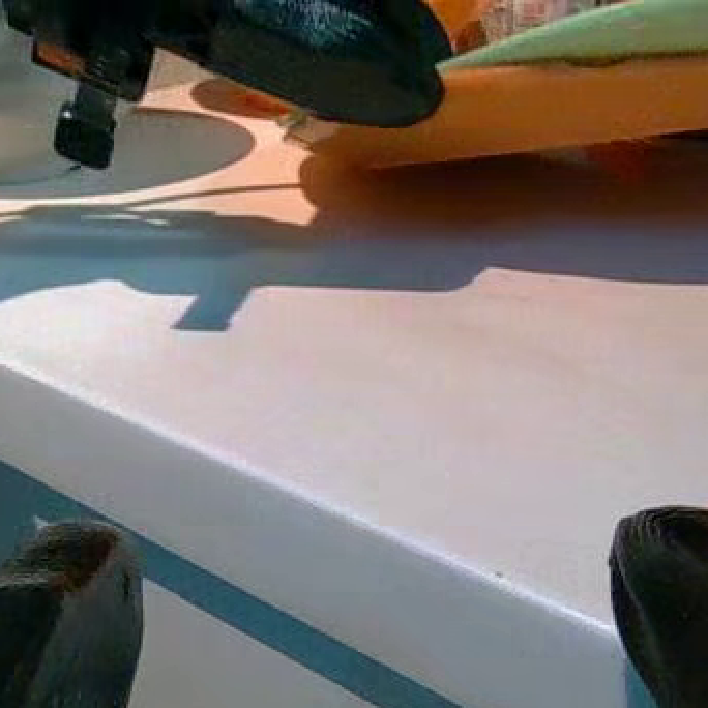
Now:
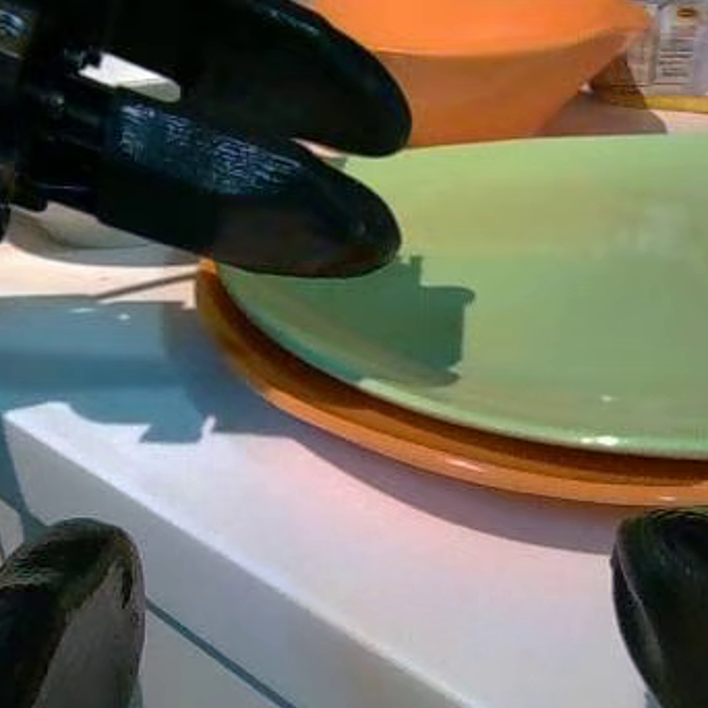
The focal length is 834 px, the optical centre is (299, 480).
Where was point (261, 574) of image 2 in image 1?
[165, 425]
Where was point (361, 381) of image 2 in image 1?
moved
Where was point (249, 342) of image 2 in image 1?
moved
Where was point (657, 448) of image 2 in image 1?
moved
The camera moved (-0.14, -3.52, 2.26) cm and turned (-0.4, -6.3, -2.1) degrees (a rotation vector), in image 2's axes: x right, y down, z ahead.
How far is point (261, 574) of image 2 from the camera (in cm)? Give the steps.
In image 1: (165, 425)
Lens distortion: small
Without the rotation = (165, 425) rotated by (0.4, 6.3, 2.1) degrees = (260, 417)
Disparity in y = 417 − 574 = -157 px
Pixels from centre = 417 − 480 = -63 px
Depth = (focal length × move down − pixels from centre × move ahead) / disparity = (834 × (-3.52) − (-63) × 2.26) / (-157) = (-2935.68 − (-142.38)) / (-157) = -2793.3 / (-157) = 17.8 cm
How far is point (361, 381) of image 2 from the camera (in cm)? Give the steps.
In image 1: it moved, so can't triangulate
Estimated depth ≈ 18.6 cm
